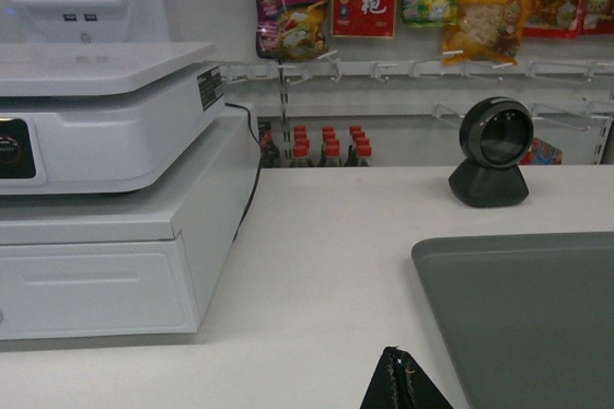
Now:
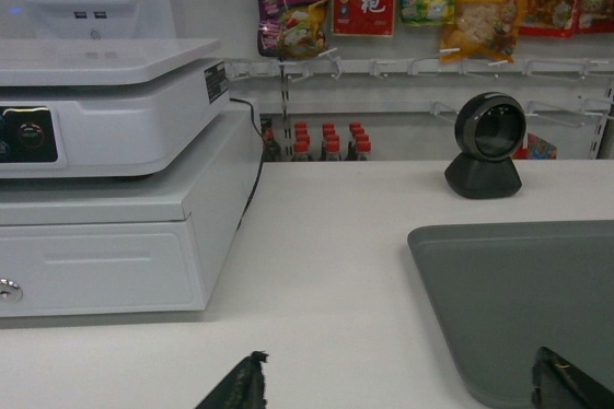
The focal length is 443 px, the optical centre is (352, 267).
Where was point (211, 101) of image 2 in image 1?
[205, 108]
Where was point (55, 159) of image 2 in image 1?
[33, 174]
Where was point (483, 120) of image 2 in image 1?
[489, 126]
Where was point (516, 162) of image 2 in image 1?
[522, 169]
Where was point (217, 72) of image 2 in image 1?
[211, 78]
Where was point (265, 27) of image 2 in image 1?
[263, 29]
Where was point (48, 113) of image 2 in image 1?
[25, 125]
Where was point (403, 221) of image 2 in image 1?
[406, 232]
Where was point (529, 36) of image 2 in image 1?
[533, 37]
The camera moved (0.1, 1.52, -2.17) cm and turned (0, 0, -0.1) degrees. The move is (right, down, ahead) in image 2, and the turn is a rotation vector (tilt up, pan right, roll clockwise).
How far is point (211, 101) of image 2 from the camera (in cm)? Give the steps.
Match in image 1: (205, 108)
Lens distortion: small
Corrected for the turn = (205, 108) rotated by (0, 0, 0.1) degrees = (205, 108)
Shift in y = 108 − 101 = 7 px, too small to triangulate
Estimated depth ≈ 45.4 cm
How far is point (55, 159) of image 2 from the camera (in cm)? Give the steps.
Match in image 1: (33, 174)
Lens distortion: small
Corrected for the turn = (33, 174) rotated by (0, 0, 0.1) degrees = (33, 173)
Shift in x = 33 − 55 = -22 px
Pixels from centre = 33 − 352 = -319 px
Depth = (focal length × move right − pixels from centre × move ahead) ÷ shift = (443 × 0.1 − (-319) × (-2.17)) ÷ (-22) = (44.3 − 692.23) ÷ (-22) = -647.93 ÷ (-22) = 29.5 cm
